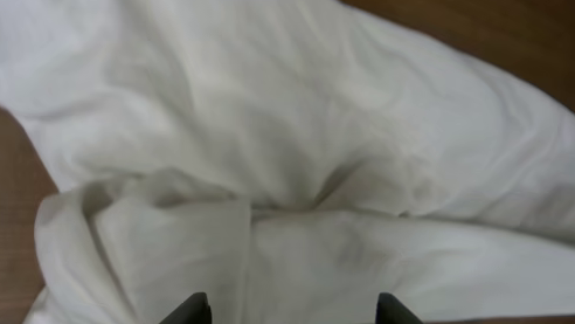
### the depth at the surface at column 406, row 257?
27.7 cm.

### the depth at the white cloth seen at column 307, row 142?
24.2 cm.

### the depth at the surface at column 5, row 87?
17.2 cm.

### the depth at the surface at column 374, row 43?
24.8 cm.

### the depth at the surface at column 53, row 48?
17.1 cm.

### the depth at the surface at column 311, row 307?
25.0 cm.

